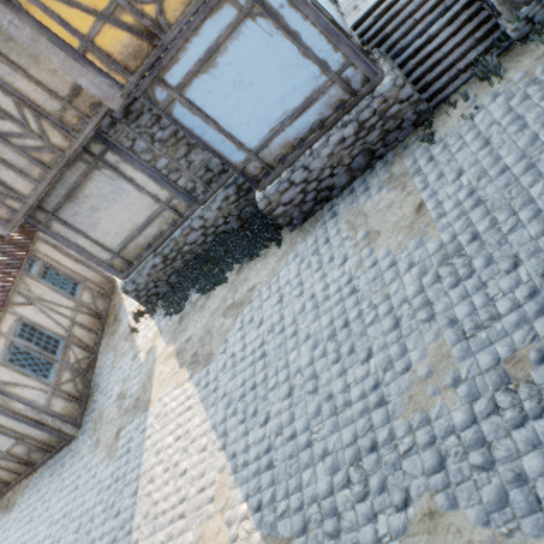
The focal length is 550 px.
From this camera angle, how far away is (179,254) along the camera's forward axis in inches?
517

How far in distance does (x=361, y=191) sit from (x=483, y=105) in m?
2.36

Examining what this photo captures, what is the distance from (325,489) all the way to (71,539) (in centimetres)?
680

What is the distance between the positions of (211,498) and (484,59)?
319 inches

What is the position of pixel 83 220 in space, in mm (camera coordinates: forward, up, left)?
(12537, 1221, 4464)

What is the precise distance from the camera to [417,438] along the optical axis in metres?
6.47

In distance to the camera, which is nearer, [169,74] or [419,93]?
[169,74]

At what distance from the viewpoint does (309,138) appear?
9803 mm

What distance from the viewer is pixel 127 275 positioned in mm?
13684

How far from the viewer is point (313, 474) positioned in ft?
24.0

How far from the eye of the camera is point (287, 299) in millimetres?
9805

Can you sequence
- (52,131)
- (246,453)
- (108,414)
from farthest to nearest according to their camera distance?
(108,414) → (52,131) → (246,453)

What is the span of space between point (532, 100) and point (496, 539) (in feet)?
18.7

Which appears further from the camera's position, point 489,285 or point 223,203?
point 223,203

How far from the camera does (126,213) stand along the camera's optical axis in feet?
41.0

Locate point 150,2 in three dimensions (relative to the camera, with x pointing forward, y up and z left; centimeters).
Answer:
(815, 416, 190)

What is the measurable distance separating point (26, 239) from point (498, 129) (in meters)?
13.2

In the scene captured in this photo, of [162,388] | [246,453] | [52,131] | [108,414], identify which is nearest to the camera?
[246,453]

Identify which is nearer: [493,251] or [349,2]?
[493,251]

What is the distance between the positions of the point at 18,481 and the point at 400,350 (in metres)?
12.2

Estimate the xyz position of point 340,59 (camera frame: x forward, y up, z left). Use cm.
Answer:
(890, 348, -109)

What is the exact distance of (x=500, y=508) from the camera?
214 inches

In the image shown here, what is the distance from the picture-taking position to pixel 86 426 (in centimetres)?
1343
